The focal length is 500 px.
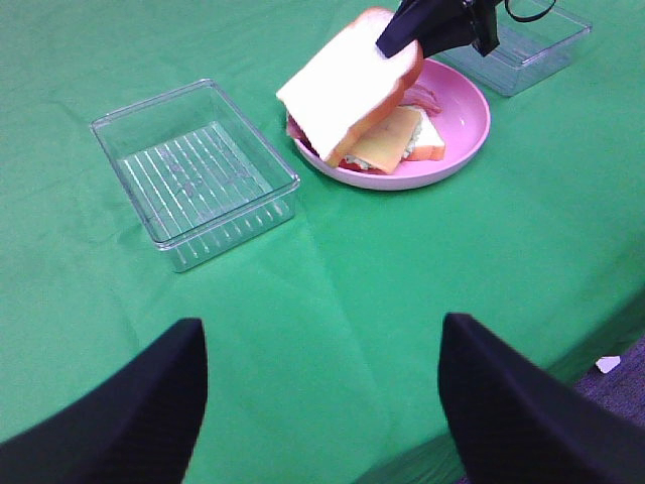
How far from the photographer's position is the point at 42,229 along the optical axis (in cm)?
46.9

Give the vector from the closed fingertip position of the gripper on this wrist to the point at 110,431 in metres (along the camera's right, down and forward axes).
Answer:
(-0.030, -0.001, -0.049)

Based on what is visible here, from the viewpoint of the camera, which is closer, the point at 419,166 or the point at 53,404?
the point at 53,404

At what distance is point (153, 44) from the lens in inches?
26.67

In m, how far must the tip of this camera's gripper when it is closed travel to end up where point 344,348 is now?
0.27

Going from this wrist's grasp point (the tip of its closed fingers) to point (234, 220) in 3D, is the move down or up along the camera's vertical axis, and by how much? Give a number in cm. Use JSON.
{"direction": "up", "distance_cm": 3.1}

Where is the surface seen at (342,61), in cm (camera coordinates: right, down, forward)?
(2.0, -14.9, 46.7)

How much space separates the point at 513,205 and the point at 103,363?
380 millimetres

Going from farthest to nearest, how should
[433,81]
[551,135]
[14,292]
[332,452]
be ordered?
1. [433,81]
2. [551,135]
3. [14,292]
4. [332,452]

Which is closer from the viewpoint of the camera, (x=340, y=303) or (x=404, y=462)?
(x=404, y=462)

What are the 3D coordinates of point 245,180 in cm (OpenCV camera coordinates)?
(-7.6, -3.9, 50.3)

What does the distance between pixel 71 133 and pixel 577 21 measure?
23.74 inches

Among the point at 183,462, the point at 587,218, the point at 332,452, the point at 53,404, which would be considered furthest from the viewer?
the point at 587,218

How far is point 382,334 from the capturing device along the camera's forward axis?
39.1 centimetres

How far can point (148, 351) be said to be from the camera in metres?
0.10

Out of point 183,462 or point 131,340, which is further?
point 131,340

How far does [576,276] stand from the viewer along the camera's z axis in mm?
421

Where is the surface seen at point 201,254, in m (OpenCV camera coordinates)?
(-0.103, 0.030, 0.431)

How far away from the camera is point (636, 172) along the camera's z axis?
498 millimetres

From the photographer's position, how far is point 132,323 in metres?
0.40

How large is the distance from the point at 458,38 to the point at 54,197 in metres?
0.41

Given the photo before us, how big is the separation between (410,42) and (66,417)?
417mm

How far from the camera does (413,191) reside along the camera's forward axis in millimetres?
488

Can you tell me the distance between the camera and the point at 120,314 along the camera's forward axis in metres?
0.41

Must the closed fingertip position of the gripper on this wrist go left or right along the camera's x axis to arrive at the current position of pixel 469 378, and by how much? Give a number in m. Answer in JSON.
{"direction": "right", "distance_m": 0.030}

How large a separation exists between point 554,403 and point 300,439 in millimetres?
293

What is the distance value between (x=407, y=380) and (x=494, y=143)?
0.933 feet
